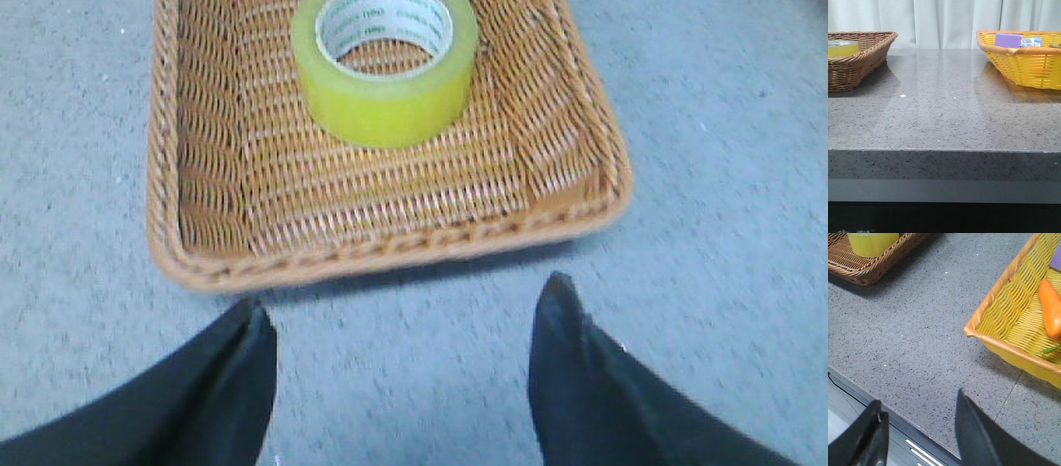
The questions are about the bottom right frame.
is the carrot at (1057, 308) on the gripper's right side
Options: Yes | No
Yes
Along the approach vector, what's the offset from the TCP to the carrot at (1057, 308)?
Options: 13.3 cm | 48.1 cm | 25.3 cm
25.3 cm
